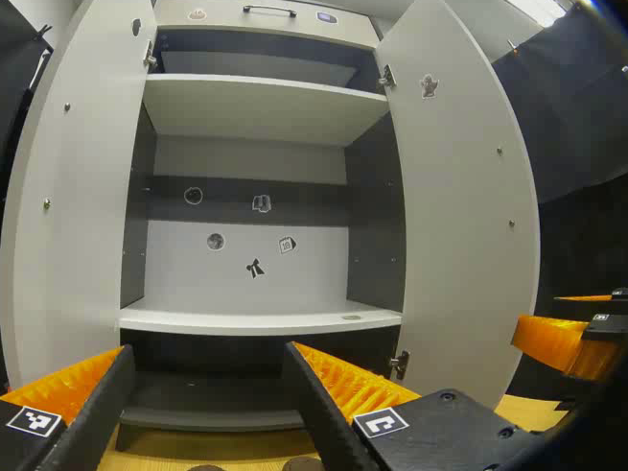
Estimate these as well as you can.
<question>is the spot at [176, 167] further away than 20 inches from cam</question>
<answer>Yep</answer>
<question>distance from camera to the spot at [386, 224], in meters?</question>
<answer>Roughly 0.601 meters</answer>
